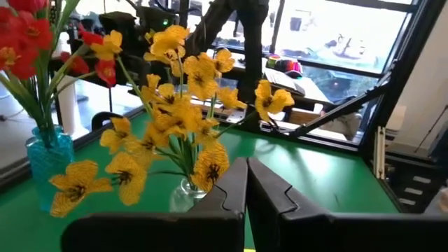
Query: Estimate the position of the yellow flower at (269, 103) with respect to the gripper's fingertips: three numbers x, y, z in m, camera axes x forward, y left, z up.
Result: (0.047, -0.020, 0.036)
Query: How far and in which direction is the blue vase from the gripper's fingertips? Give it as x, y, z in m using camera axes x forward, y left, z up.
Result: (0.211, 0.261, -0.020)
